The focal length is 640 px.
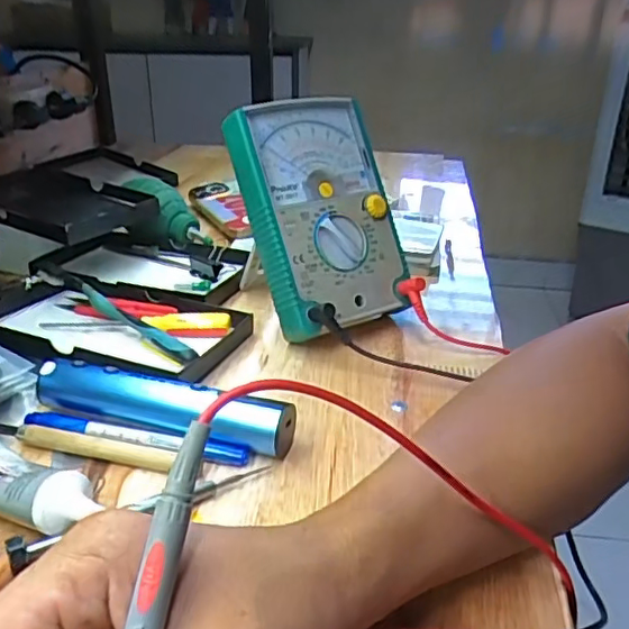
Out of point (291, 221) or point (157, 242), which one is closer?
point (291, 221)

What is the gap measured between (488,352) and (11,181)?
468 mm

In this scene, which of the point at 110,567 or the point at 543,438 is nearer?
the point at 110,567

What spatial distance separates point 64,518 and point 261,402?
11.3 cm

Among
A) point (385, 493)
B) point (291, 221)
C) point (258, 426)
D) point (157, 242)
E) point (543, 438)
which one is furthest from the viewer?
point (157, 242)

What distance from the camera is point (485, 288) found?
2415 mm

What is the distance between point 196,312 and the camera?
18.87 inches

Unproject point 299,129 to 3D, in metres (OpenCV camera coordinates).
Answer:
(-0.011, -0.133, 0.464)

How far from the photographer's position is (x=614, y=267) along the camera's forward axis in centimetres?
178.1

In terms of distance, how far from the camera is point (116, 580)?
176mm

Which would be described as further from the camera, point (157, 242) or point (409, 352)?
point (157, 242)

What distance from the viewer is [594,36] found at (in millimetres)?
1875

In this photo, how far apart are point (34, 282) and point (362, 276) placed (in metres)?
0.261

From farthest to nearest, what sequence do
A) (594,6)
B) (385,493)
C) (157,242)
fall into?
(594,6)
(157,242)
(385,493)

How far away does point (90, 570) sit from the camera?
17.5 centimetres

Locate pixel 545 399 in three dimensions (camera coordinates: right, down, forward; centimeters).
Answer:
(10.7, 3.9, 29.9)

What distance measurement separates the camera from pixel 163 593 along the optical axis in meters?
0.172

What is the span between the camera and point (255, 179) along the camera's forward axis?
45.3 centimetres

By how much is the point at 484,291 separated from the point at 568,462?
87.45 inches

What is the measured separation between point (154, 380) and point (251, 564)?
192 millimetres

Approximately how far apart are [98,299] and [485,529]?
0.340 meters

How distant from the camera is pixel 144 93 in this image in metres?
1.811

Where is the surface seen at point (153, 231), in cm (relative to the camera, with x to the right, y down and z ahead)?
(-15.1, -7.8, 60.4)
